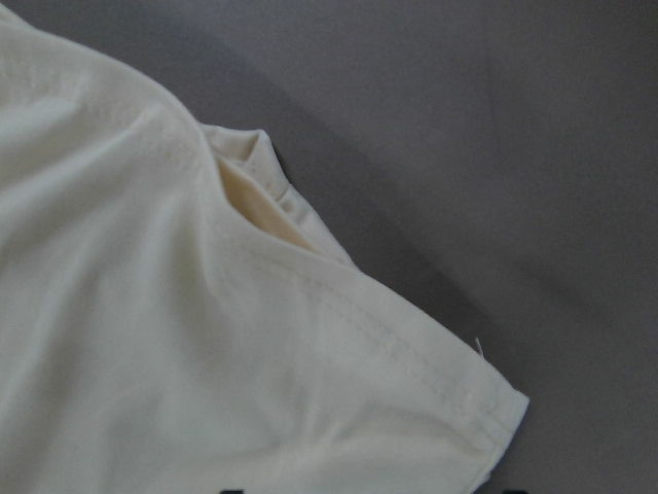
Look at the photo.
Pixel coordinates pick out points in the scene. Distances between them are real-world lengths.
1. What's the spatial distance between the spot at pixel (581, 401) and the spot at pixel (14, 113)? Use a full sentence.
The vector from the spot at pixel (581, 401) to the spot at pixel (14, 113) has a length of 22.0cm.
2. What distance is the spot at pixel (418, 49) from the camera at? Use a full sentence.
The spot at pixel (418, 49) appears at a camera distance of 16.2cm.
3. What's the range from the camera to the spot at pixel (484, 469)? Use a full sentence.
From the viewpoint of this photo, the spot at pixel (484, 469) is 15.9cm away.
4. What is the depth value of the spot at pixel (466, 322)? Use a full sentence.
The distance from the camera to the spot at pixel (466, 322) is 16.3cm.
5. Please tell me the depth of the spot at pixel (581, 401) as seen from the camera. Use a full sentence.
In camera coordinates, the spot at pixel (581, 401) has a depth of 16.0cm.
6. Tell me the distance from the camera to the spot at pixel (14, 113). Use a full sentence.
Measured from the camera, the spot at pixel (14, 113) is 16.7cm away.
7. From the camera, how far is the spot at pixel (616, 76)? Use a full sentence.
In this image, the depth of the spot at pixel (616, 76) is roughly 15.6cm.
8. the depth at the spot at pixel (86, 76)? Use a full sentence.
The camera is separated from the spot at pixel (86, 76) by 16.4cm.
